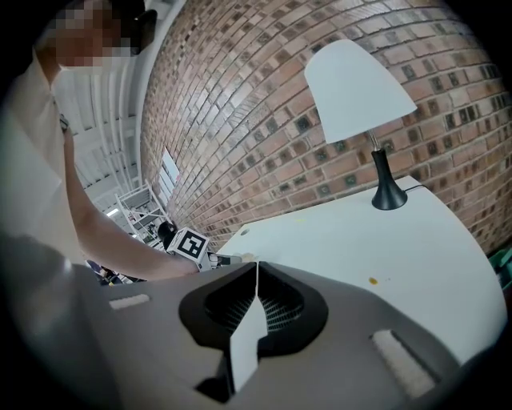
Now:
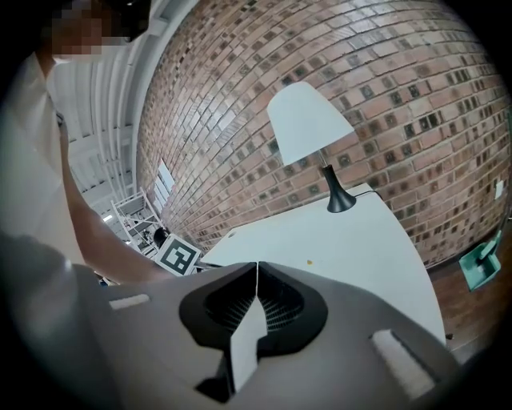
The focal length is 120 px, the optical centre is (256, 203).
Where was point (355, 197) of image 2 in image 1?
[405, 192]
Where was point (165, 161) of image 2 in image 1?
[169, 149]
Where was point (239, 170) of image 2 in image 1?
[256, 156]
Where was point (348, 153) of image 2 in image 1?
[392, 138]
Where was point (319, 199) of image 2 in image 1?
[355, 193]
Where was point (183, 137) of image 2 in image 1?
[188, 120]
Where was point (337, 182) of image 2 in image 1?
[388, 172]
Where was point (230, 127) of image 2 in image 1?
[245, 103]
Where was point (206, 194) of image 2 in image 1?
[214, 185]
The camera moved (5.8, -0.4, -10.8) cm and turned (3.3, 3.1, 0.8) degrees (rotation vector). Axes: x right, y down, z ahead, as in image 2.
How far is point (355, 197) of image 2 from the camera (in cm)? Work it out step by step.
Same point in image 1: (405, 192)
Lens distortion: too large to triangulate
Estimated depth: about 32.5 cm
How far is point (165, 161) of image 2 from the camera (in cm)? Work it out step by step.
Same point in image 1: (169, 149)
Lens distortion: too large to triangulate
Estimated depth: about 96.0 cm
